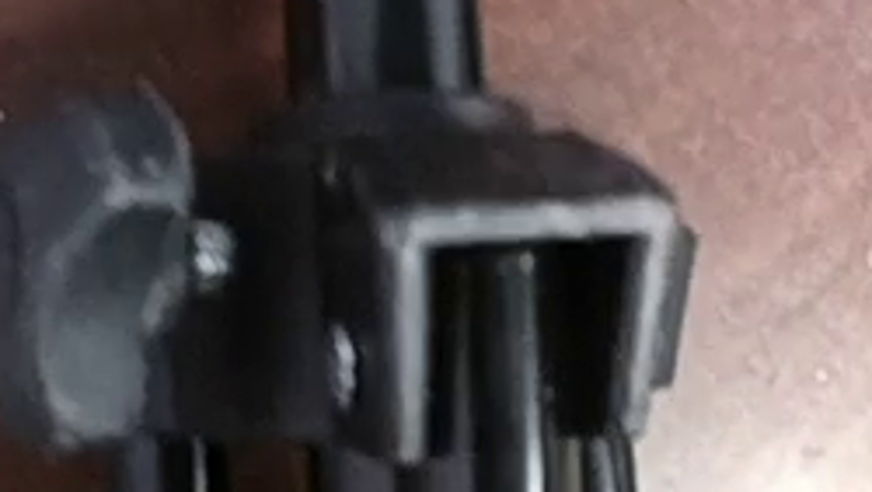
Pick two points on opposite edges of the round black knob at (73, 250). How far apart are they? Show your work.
Real size ≈ 2.3 cm
Edge pixels: (73, 102), (73, 444)
Size in the image = 444 − 102 = 342 px
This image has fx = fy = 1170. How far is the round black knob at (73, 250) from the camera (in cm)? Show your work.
Distance = focal length × real size ÷ size in the image = 1170 × 2.3 ÷ 342 = 7.9 cm
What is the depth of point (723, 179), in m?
0.14
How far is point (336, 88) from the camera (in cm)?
10.2
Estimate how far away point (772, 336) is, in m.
0.14
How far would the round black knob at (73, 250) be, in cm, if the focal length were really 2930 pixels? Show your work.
Distance = focal length × real size ÷ size in the image = 2930 × 2.3 ÷ 342 = 19.7 cm
